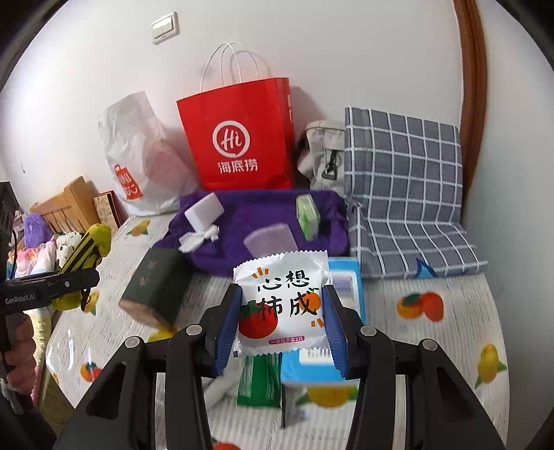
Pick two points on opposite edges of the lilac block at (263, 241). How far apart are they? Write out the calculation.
Real size ~ 8.7 cm
Opposite edges: (245, 245), (292, 235)
Apparent size = sqrt((292 - 245)**2 + (245 - 235)**2) = 48 px
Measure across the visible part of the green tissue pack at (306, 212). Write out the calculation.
Real size ~ 8.4 cm
Opposite edges: (301, 195), (315, 238)
Apparent size = sqrt((315 - 301)**2 + (238 - 195)**2) = 45 px
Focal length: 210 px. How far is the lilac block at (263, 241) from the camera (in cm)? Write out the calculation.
Depth = focal length * real size / apparent size = 210 * 8.7 / 48 = 38.1 cm
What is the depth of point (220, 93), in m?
0.34
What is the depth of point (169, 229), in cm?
39.8
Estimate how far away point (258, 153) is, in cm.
42.5
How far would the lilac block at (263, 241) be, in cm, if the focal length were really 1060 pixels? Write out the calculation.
Depth = focal length * real size / apparent size = 1060 * 8.7 / 48 = 192.1 cm
